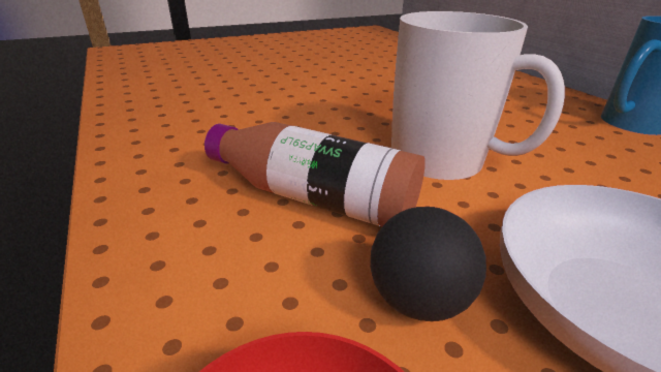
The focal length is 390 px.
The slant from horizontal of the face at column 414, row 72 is 89°.
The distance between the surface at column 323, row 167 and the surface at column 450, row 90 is 110 mm.
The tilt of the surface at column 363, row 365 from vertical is 10°.
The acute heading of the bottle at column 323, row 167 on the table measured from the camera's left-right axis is 26°.
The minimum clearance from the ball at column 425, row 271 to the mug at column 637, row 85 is 292 mm.
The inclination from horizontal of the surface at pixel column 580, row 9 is 90°.
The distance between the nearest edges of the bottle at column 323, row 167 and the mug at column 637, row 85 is 253 mm.
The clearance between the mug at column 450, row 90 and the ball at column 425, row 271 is 103 mm.
